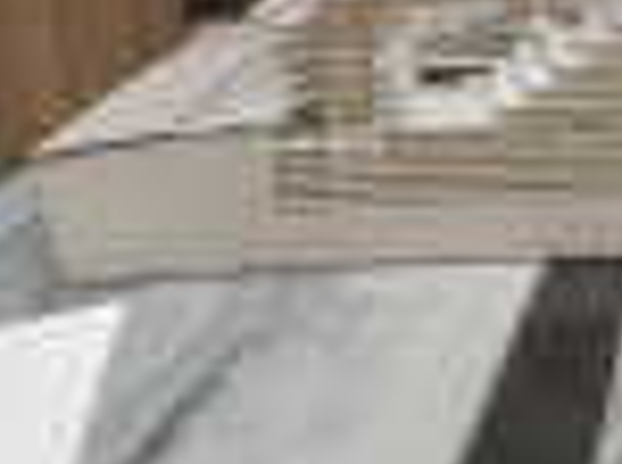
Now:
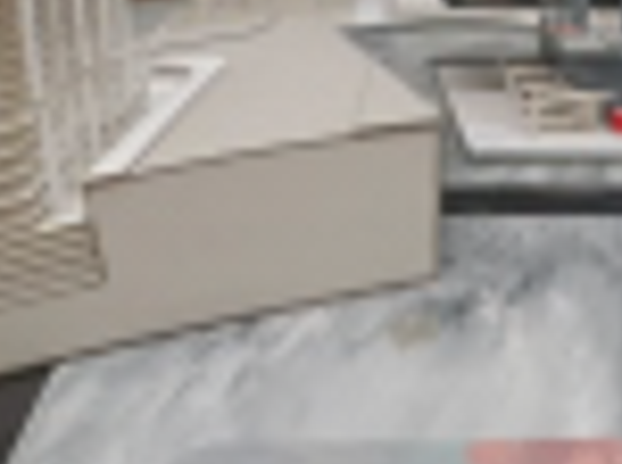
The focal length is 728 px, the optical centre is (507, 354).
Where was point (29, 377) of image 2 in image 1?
[609, 266]
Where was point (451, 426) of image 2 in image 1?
out of view
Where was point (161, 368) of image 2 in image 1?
out of view
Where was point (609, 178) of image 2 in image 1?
out of view
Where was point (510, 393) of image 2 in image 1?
out of view
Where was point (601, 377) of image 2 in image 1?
out of view
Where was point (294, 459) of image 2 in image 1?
out of view
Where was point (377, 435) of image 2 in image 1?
out of view
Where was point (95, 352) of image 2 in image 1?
out of view
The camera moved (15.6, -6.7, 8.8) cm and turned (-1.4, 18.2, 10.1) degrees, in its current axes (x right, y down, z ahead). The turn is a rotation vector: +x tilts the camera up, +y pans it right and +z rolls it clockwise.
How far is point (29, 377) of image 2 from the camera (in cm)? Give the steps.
Same point in image 1: (609, 266)
Lens distortion: too large to triangulate
Depth by eye: about 30.0 cm
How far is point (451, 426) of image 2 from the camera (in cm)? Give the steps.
Same point in image 1: out of view, so can't triangulate
Depth by eye: about 29.3 cm
